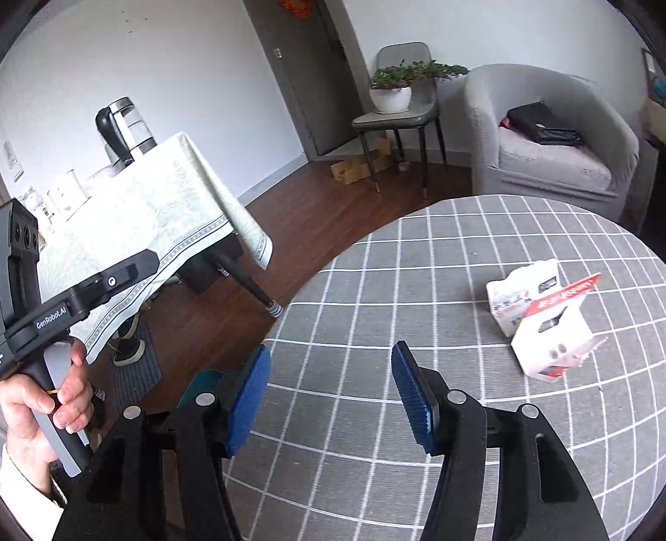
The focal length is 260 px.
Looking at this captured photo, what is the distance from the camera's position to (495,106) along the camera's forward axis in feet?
2.833

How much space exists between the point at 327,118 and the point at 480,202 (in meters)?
2.420

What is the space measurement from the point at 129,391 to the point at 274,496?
1302 millimetres

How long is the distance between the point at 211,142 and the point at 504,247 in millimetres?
1970

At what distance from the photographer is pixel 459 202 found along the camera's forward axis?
0.927 feet

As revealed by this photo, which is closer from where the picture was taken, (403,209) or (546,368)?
(546,368)

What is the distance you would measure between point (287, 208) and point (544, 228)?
1.598 m

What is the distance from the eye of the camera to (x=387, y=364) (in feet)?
0.570

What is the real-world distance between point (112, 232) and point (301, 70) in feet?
7.391

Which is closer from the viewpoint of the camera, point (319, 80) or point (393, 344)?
point (393, 344)

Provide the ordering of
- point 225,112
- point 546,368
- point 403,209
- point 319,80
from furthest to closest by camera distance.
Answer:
1. point 319,80
2. point 225,112
3. point 403,209
4. point 546,368

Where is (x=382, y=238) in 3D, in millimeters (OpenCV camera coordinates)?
(53, -34, 275)

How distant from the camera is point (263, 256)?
27.19 inches

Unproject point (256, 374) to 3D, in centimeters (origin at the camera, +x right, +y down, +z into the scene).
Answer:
(-3.0, 4.0, 9.5)

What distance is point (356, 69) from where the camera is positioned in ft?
7.001

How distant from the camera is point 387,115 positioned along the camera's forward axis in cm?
116.5

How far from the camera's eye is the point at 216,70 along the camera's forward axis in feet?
4.596

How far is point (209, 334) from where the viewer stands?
102.3cm

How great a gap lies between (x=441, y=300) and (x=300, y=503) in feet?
0.596

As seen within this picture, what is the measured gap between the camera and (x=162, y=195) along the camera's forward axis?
49.1 cm

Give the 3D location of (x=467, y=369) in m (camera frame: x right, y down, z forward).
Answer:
(0.090, 0.065, 0.150)

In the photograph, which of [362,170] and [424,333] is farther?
[362,170]

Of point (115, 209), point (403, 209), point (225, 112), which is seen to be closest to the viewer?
point (115, 209)
